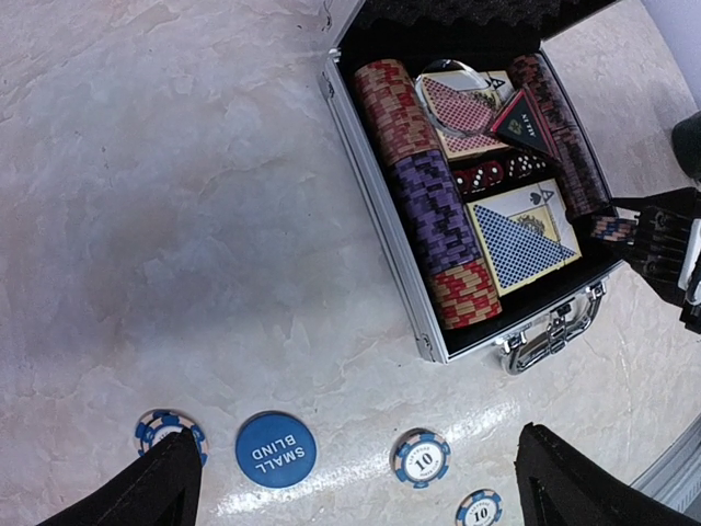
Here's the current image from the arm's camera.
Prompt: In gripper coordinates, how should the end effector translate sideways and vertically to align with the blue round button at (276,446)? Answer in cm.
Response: Go 4.6 centimetres to the left and 10.4 centimetres down.

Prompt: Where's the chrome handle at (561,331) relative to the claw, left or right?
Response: Easy: right.

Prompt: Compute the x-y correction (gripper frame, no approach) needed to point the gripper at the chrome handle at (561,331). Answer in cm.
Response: To line the gripper up with the chrome handle at (561,331) in its own frame, it should move 15.5 centimetres to the right and 7.0 centimetres down.

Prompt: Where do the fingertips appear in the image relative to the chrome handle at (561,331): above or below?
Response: The fingertips appear below the chrome handle at (561,331) in the image.

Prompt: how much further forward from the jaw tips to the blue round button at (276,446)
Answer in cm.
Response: I'd say 8.0 centimetres.

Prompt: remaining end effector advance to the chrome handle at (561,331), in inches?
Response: About 5.7 inches, forward only.

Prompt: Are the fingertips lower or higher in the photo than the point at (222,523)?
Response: The fingertips are higher in the photo.

